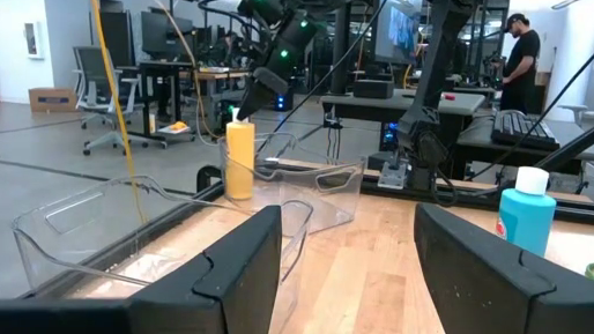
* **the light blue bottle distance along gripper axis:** 9.2 inches
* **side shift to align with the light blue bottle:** 8.0 inches to the right
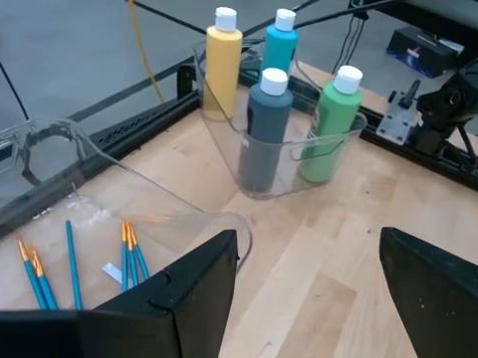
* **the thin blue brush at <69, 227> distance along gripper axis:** 8.3 inches
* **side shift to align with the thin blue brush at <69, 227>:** 9.3 inches to the left
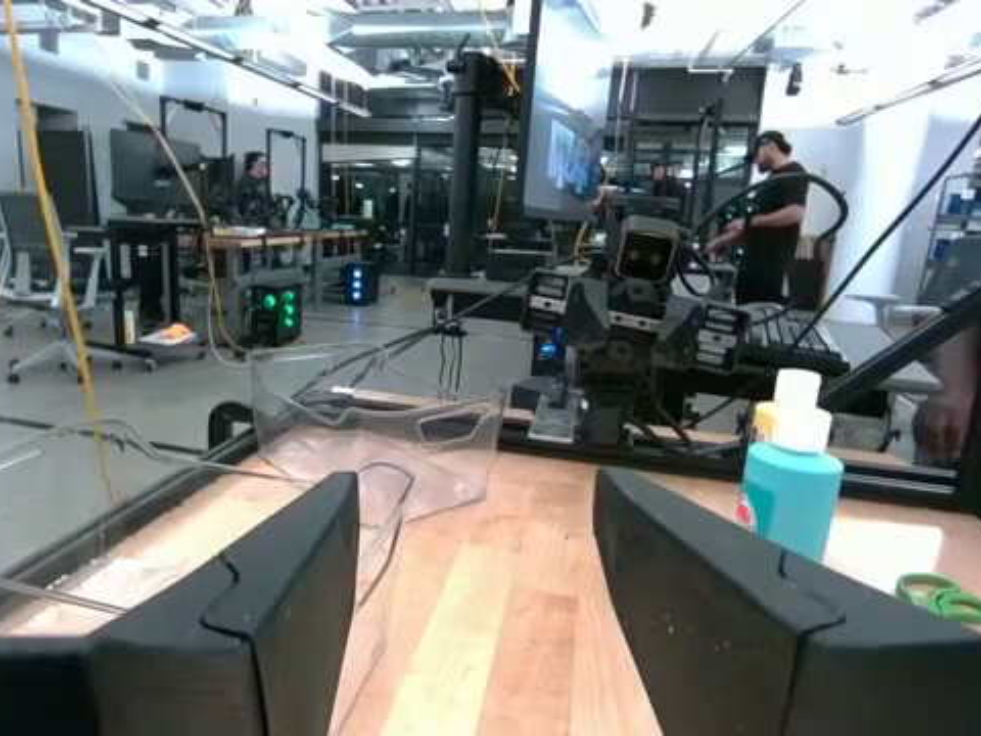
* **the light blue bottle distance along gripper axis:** 9.1 inches
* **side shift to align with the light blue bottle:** 8.0 inches to the right
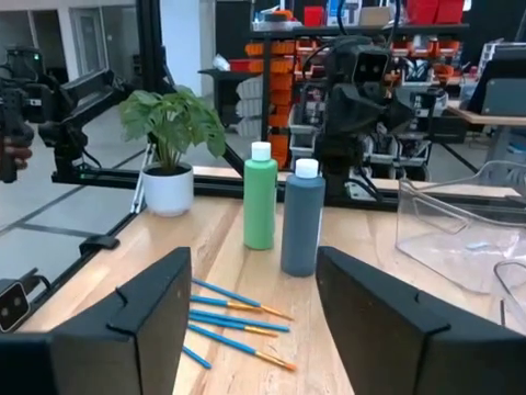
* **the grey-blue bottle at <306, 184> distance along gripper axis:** 12.7 inches
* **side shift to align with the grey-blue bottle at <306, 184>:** 3.8 inches to the right
